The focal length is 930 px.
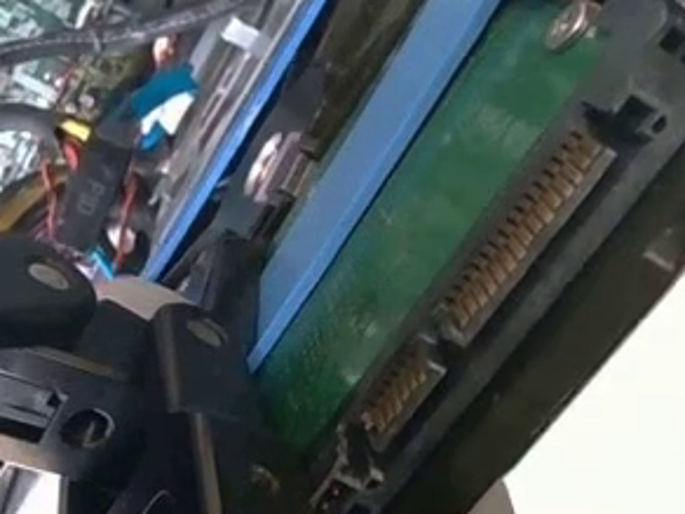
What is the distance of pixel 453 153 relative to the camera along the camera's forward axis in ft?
0.381

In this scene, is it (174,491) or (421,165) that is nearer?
(174,491)

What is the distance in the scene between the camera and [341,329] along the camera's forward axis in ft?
0.395

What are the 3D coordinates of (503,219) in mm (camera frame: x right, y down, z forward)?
(17, -4, 104)

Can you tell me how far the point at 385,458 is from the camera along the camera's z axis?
10.9 centimetres

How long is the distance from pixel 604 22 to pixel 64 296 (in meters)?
0.065

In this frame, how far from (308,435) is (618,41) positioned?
0.056 metres

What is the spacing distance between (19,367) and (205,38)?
197 mm

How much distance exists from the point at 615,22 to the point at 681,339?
0.366 meters

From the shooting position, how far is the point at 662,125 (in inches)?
3.70

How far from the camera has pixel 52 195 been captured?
0.312 metres

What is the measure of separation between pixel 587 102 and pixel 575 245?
1.4 centimetres

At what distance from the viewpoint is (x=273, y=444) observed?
0.100m

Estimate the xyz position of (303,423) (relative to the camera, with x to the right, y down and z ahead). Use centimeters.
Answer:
(-0.5, 2.1, 11.5)

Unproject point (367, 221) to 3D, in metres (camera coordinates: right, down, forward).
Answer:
(0.003, -0.005, 0.127)

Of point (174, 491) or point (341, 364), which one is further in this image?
point (341, 364)

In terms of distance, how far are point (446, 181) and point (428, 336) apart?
2.0 cm

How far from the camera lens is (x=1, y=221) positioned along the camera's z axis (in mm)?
305

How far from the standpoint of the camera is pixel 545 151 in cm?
10.1

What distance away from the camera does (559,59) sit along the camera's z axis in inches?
4.13
